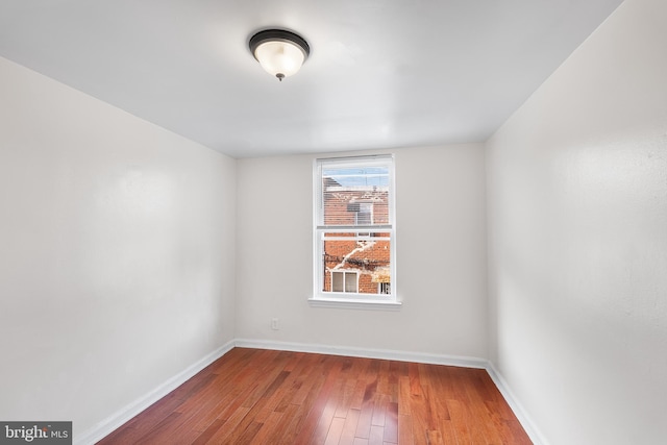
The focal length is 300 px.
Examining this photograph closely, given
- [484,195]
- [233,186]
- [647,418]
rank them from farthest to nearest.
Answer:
[233,186] → [484,195] → [647,418]

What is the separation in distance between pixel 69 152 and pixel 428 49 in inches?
89.6

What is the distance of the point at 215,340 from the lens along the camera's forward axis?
11.4ft

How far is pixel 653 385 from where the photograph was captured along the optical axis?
3.66 feet

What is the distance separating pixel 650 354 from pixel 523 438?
1.41 m

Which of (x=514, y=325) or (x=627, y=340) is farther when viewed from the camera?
(x=514, y=325)

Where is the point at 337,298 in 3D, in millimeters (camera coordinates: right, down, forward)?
(44, 919, 3670)

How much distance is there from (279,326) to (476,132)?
307 centimetres

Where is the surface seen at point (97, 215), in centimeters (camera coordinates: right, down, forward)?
(-166, -5, 214)

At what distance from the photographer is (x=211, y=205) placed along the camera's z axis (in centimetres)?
344

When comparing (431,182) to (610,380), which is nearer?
(610,380)

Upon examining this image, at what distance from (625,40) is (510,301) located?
1.97m

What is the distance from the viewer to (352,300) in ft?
11.7

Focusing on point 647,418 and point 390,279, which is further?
point 390,279

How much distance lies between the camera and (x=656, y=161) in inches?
43.1

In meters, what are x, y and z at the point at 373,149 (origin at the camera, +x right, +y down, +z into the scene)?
(0.46, -0.84, 3.52)

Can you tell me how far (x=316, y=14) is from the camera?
1.29m

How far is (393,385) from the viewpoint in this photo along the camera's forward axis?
2.85 m

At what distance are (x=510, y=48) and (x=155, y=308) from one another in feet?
10.3

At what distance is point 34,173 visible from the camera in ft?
5.84

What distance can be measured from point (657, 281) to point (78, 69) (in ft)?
9.62

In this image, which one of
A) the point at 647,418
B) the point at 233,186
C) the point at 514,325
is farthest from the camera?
the point at 233,186

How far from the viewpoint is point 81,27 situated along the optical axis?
1.37 meters
